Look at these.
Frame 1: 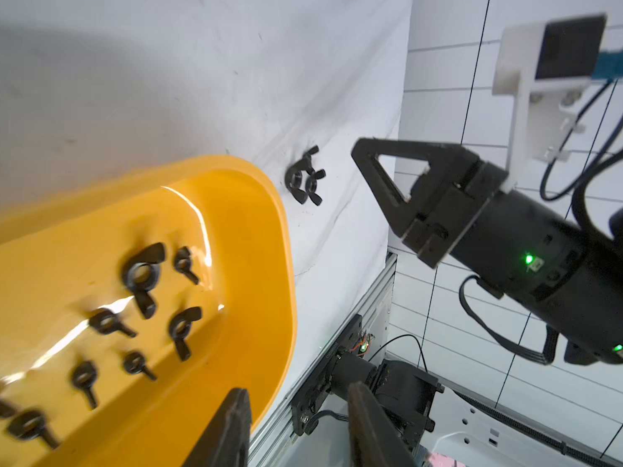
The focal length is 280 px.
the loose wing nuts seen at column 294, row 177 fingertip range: 8 inches.
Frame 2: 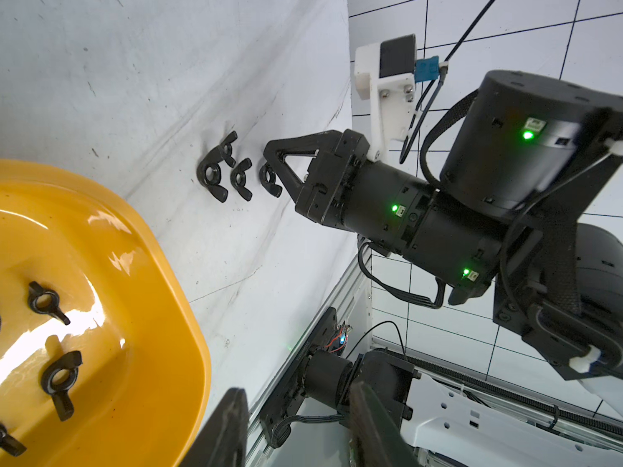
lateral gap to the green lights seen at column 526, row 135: Right by 5 inches.
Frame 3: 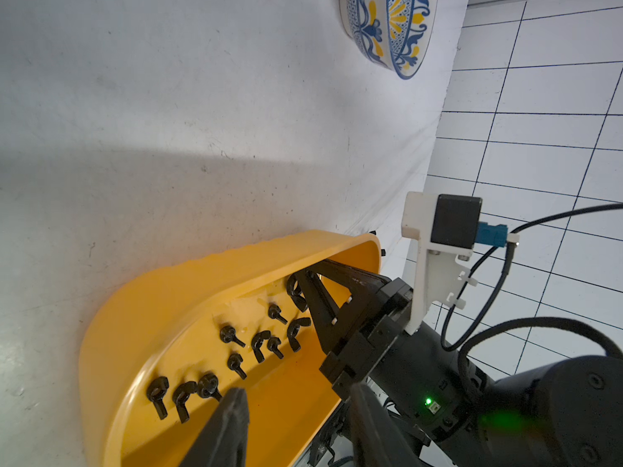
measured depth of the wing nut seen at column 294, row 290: 10 inches.
